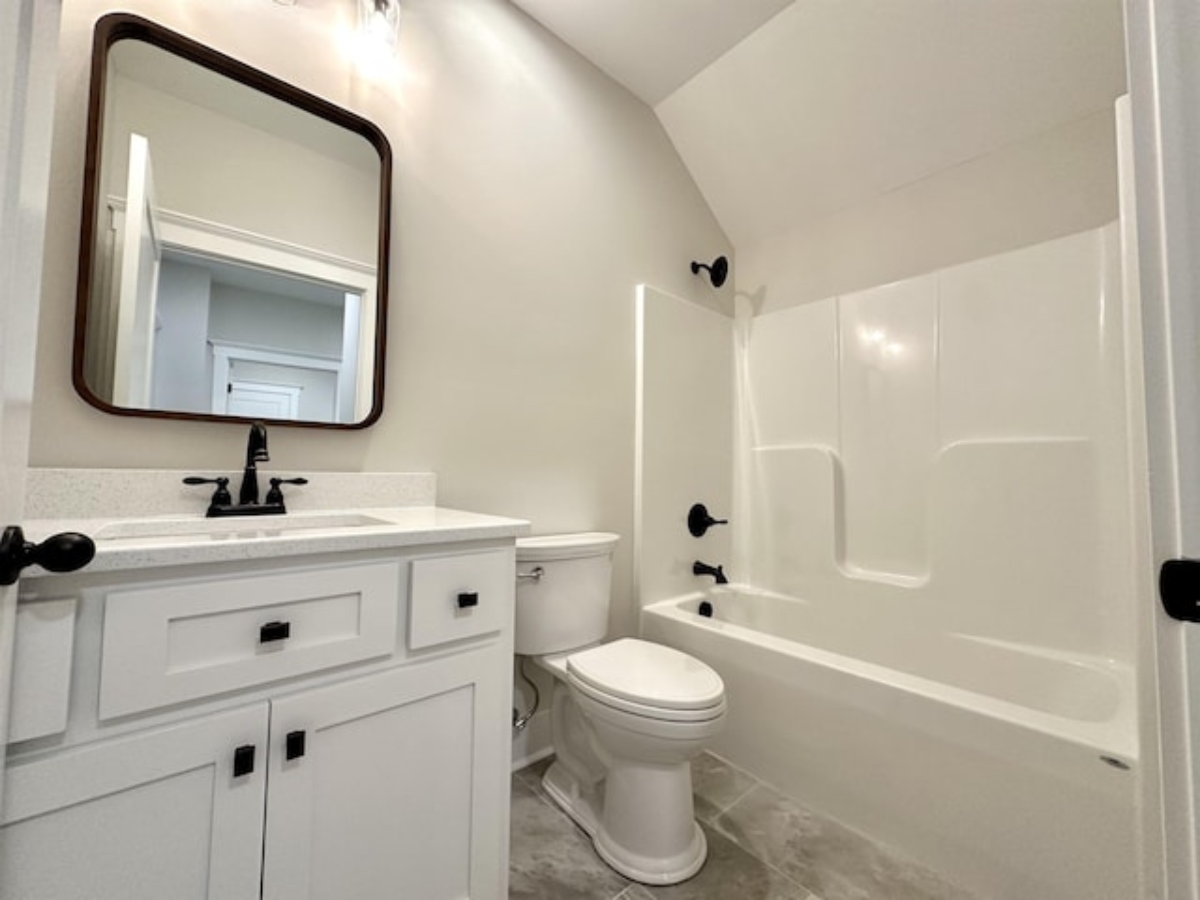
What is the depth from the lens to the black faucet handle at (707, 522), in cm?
215.8
